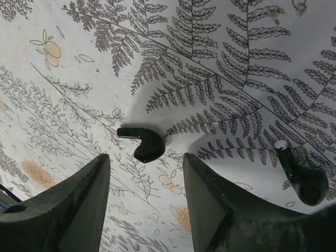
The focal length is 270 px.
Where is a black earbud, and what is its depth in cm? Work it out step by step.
Location: (143, 143)
Edges: (132, 127), (156, 159)
Span in the image = √((156 - 132)² + (159 - 127)²) = 40 px
Actual span ≈ 2.3 cm
Distance from the camera = focal length × actual span / span in the image = 270 × 2.3 / 40 = 15.5 cm
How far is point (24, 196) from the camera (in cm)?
33.4
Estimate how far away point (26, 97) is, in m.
0.189
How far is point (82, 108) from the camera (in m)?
0.169
